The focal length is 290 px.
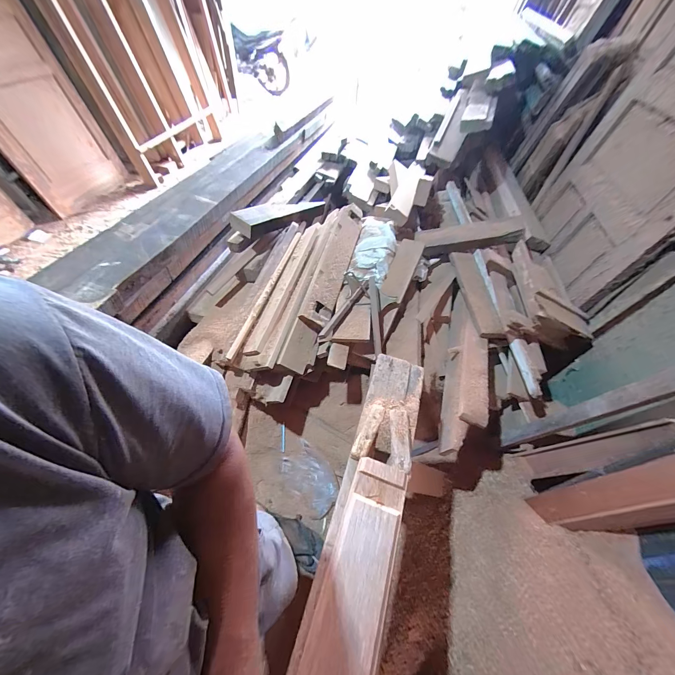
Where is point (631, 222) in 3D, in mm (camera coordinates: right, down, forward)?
(874, -343, 868)

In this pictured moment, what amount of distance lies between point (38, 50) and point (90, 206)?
0.82 metres

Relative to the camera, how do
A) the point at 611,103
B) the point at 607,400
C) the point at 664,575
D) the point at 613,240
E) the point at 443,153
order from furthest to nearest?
the point at 443,153
the point at 611,103
the point at 613,240
the point at 607,400
the point at 664,575

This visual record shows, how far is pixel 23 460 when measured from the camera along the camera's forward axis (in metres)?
0.13

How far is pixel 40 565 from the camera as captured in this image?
0.435 feet

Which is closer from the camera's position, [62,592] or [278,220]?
[62,592]

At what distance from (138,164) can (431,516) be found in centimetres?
292.0

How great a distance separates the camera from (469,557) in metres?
0.85

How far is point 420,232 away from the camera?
51.26 inches

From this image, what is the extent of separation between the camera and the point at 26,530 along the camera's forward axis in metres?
0.13

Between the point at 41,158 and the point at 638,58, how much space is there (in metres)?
3.10

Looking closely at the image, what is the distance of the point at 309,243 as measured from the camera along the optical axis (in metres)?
1.34

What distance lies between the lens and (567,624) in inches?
25.32

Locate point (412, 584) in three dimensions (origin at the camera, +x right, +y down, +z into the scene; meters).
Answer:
(0.228, 0.752, 0.889)

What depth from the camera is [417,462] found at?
1.20 m

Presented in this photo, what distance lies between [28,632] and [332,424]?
114.8 centimetres

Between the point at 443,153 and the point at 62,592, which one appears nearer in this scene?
the point at 62,592

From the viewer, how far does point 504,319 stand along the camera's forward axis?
0.98 metres

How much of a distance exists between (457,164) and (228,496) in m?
1.70

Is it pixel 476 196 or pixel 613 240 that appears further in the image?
pixel 476 196

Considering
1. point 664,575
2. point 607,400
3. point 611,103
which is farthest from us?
point 611,103

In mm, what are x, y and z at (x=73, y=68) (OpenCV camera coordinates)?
(-1506, -1537, 1665)

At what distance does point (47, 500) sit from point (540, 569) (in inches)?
39.54
